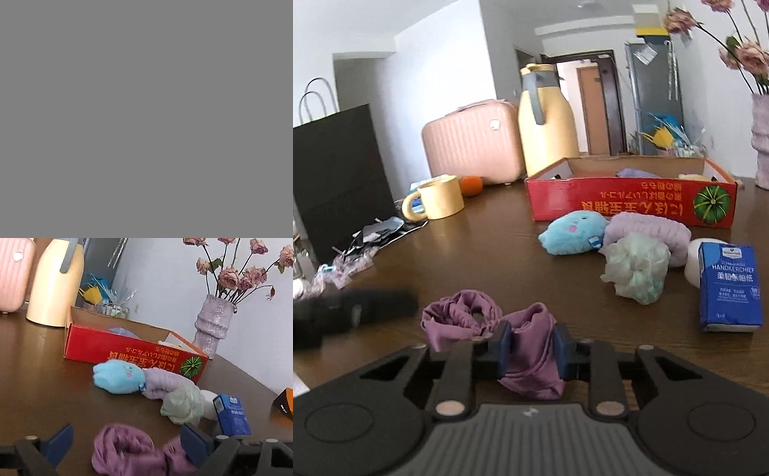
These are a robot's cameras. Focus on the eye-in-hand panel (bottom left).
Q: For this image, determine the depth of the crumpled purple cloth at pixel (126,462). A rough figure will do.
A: 18 cm
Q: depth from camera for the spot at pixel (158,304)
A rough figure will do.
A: 182 cm
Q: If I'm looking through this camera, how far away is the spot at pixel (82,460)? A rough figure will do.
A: 21 cm
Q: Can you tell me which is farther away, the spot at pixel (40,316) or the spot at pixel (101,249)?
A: The spot at pixel (101,249)
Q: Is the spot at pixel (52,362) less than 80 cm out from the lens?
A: Yes
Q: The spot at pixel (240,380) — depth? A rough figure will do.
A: 73 cm
